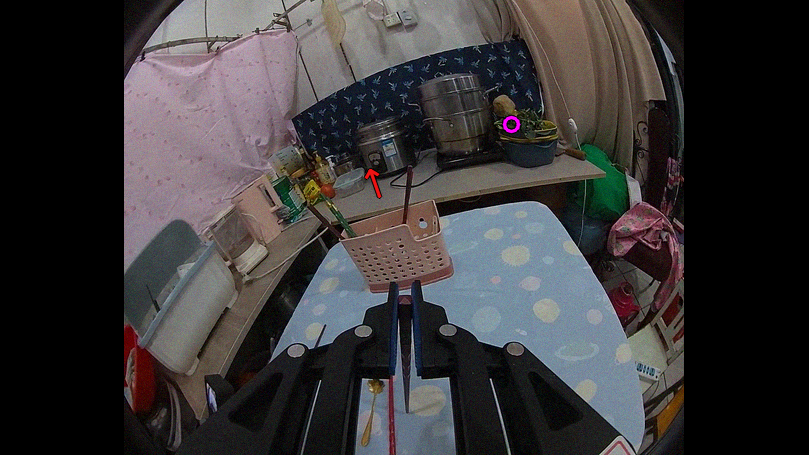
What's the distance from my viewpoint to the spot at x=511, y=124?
around 60.9 cm

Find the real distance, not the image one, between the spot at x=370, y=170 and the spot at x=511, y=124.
around 64.1 cm

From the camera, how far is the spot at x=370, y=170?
around 97.2 cm

